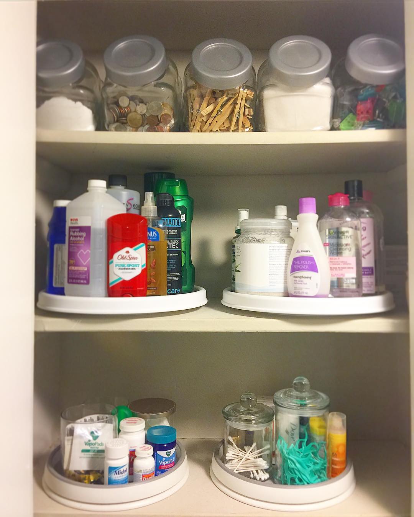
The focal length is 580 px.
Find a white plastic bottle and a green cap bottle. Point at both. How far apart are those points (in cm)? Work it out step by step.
White plastic bottle: at (88, 240), depth ≈ 96.6 cm
Green cap bottle: at (185, 224), depth ≈ 109.1 cm
Gap across the image ≈ 16.0 cm
Depth gap = 109.1 - 96.6 = 12.5 cm
Distance = √(gap across the image² + depth gap²) = √(16.0² + 12.5²) = 20.3 cm
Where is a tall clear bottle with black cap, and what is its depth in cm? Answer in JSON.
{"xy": [368, 238], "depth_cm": 102.2}
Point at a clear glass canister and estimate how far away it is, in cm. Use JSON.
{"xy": [301, 434], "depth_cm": 103.2}
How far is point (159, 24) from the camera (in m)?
1.074
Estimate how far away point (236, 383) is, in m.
1.207
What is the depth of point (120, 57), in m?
0.995
